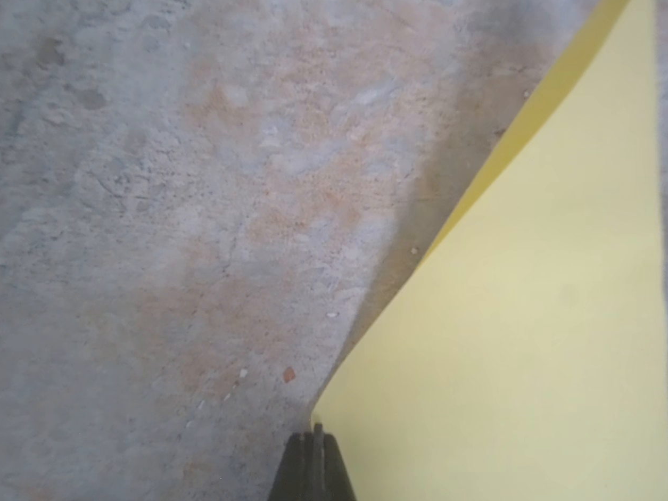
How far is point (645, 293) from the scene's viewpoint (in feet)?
0.344

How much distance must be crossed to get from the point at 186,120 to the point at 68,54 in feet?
0.094

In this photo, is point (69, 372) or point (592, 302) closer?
point (69, 372)

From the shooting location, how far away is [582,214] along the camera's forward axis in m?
0.099

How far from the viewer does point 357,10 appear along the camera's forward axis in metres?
0.088

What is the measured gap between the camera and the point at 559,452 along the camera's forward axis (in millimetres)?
102

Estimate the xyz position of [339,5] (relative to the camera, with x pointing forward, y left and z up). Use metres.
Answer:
(0.087, -0.001, 0.057)

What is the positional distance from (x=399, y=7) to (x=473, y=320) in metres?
0.077

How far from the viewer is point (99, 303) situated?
0.081m

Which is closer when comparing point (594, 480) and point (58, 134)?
point (58, 134)

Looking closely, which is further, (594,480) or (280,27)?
(594,480)

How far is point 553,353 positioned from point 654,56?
0.083 metres

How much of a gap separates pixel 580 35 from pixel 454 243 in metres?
0.064

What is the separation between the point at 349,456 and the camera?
0.302 ft

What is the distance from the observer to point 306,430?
9.2 cm

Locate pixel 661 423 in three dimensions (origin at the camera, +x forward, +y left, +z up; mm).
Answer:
(110, -95, -47)

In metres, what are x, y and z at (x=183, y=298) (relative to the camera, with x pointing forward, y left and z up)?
(0.085, 0.037, -0.011)

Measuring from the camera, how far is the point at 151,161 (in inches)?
3.20

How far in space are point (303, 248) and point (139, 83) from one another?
0.053m

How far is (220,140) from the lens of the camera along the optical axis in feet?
0.275
